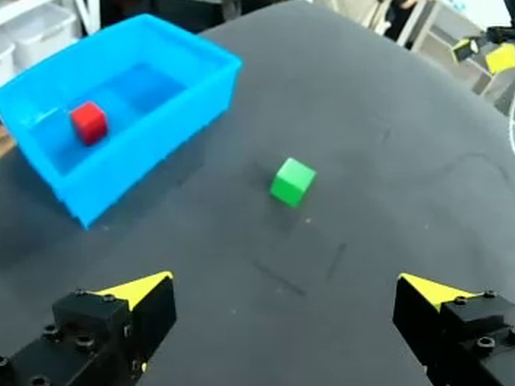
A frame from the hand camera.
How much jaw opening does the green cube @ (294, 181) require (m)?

0.033 meters

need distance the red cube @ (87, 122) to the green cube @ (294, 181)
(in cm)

21.2 centimeters

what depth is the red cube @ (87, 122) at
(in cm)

25.2 centimeters

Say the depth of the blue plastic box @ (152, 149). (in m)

0.260 meters

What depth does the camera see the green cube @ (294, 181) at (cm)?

28.4 centimeters

